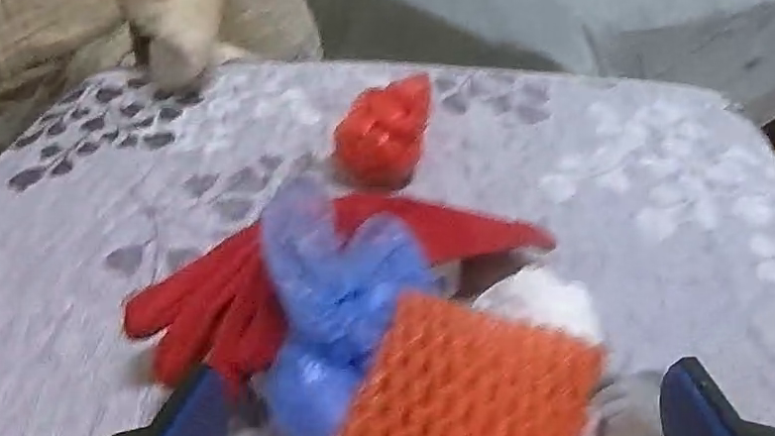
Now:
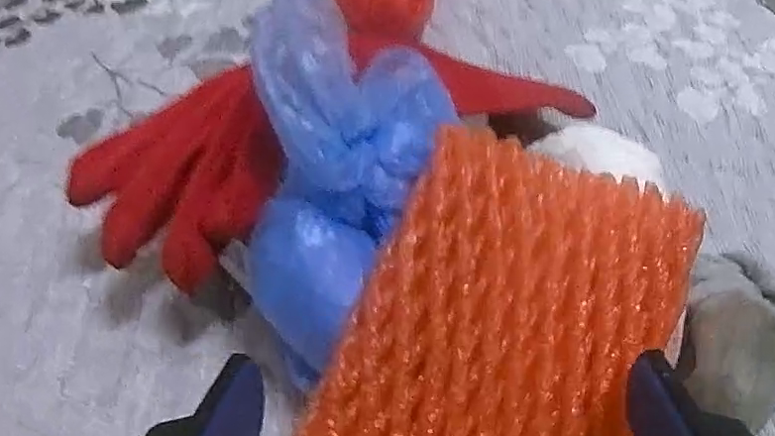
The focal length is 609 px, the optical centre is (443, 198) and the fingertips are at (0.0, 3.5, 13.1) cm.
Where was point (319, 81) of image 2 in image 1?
[312, 258]
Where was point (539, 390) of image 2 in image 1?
out of view
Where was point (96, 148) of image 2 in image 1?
[145, 291]
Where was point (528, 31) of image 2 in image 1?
[509, 161]
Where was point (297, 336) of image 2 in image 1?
out of view
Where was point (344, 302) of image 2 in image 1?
[335, 422]
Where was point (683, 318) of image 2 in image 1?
[591, 428]
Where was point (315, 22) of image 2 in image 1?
[309, 210]
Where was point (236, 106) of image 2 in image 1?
[254, 268]
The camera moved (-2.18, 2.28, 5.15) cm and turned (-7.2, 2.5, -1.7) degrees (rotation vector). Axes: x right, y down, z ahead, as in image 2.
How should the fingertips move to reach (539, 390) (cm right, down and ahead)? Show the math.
In image 1: out of view, so can't triangulate
Estimated depth: about 12.1 cm
Right of the camera: about 2.0 cm
Down from the camera: about 4.0 cm
Offset = (right, down, depth) - fingertips = (2.0, 4.0, 12.1) - (0.0, 3.5, 13.1) = (2.0, 0.5, -1.0) cm
If I closed now, would that point be between the fingertips? maybe
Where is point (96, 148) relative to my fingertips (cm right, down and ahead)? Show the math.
In image 1: (145, 291)
Lens distortion: too large to triangulate
Estimated depth: about 16.8 cm
Right of the camera: about -10.9 cm
Down from the camera: about -1.6 cm
Offset = (right, down, depth) - fingertips = (-10.9, -1.6, 16.8) - (0.0, 3.5, 13.1) = (-10.9, -5.1, 3.7) cm
If I closed now, would that point be between the fingertips? no
